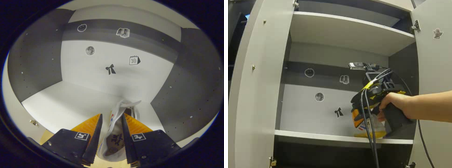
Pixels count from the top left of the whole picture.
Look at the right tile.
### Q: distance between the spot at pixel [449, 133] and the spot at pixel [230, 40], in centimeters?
51.5

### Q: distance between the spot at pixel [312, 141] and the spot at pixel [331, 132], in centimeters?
10.1

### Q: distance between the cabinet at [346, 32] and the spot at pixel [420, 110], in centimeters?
45.2

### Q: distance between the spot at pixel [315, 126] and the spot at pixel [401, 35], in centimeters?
55.1

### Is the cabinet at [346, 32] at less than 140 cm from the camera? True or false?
True.

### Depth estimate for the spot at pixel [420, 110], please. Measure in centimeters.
29.8

